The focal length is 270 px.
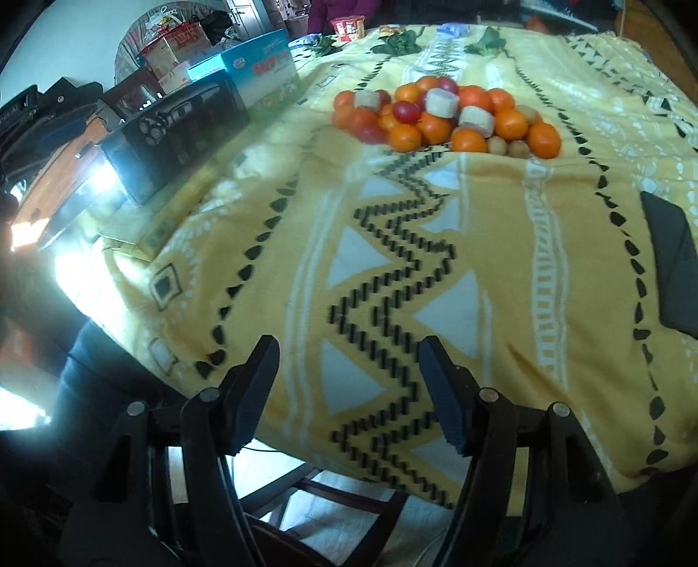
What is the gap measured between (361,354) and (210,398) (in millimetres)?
78

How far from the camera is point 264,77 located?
0.326m

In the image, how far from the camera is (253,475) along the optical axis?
0.544 metres

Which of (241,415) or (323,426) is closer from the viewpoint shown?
(241,415)

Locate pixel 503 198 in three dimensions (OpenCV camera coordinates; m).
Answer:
(0.124, -0.062, 0.177)

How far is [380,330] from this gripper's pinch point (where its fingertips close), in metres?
0.020

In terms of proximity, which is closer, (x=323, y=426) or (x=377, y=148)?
(x=323, y=426)

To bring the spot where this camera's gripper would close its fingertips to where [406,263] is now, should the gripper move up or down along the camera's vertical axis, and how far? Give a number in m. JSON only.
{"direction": "up", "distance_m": 0.044}

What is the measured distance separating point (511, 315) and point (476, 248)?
47 millimetres

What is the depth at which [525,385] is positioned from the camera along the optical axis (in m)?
0.103

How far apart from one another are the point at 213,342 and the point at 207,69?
37.0cm

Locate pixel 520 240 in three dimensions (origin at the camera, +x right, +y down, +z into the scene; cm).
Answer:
(12.1, -2.5, 15.4)

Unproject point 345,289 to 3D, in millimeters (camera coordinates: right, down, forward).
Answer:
(0, 7, 147)

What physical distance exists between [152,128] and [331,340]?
0.301 meters

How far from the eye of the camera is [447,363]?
0.089m

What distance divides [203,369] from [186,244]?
12.9 centimetres

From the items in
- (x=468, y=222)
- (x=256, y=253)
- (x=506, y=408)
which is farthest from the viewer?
(x=256, y=253)

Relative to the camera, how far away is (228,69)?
0.261m

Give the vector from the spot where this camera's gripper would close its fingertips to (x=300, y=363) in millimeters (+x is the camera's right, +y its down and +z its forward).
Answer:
(-25, 10, 10)

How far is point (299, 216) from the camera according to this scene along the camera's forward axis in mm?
194

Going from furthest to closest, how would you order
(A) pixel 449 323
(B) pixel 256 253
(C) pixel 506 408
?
(B) pixel 256 253 → (A) pixel 449 323 → (C) pixel 506 408

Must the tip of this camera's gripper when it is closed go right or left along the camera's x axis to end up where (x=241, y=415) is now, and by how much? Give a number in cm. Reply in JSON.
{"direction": "left", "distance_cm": 3.2}

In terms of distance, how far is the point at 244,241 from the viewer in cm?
22.3

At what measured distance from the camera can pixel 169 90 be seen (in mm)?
1201

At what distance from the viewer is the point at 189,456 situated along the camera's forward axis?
47 mm

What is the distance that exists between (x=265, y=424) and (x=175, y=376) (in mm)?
110

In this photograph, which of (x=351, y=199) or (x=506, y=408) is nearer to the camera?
(x=506, y=408)
